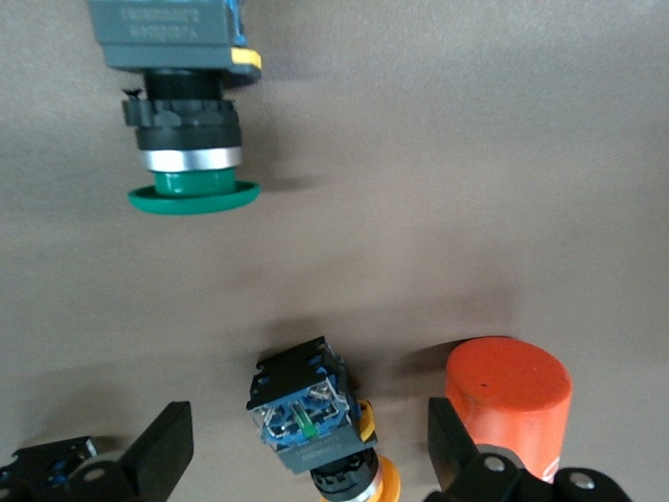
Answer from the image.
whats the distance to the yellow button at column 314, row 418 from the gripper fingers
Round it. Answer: 1 centimetre.
